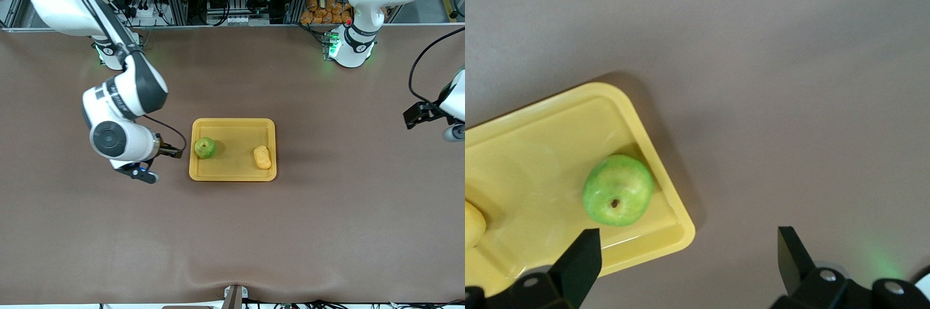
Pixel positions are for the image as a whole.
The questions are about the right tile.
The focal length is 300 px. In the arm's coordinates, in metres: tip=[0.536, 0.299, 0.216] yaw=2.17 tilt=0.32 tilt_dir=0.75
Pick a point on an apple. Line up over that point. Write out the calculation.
Apple: pixel (618, 189)
Where the gripper would land: (688, 97)
Error right in the image ~ -0.080 m
Error up in the image ~ -0.078 m
Image right, in the arm's axes = (cos(yaw), sin(yaw)) = (cos(2.17), sin(2.17)) = (-0.564, 0.826)
Image up, in the arm's axes = (-sin(yaw), cos(yaw)) = (-0.826, -0.564)
Move = error right * image right + error up * image up = -0.080 * (-0.564, 0.826) + (-0.078) * (-0.826, -0.564) = (0.110, -0.022) m
Target = tip + move = (0.536, 0.299) + (0.110, -0.022) = (0.646, 0.277) m
Distance to move = sqrt(0.110**2 + (-0.022)**2) = 0.112 m
Lined up before moving (within 0.02 m)? 0.112 >= 0.02, so no
